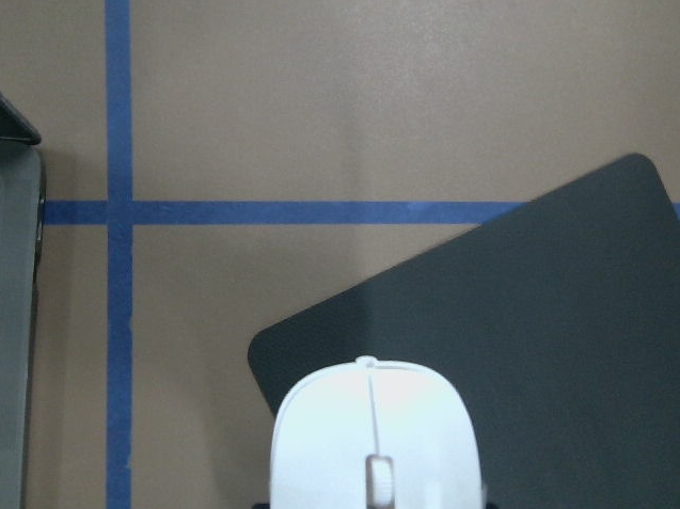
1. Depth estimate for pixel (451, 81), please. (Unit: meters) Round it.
0.23 m
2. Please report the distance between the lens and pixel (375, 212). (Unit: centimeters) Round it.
22 cm
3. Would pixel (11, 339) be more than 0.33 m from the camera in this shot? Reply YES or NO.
NO
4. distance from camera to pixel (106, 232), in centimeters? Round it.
20 cm
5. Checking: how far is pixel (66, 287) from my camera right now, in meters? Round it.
0.20 m
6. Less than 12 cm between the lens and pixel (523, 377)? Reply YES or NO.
NO
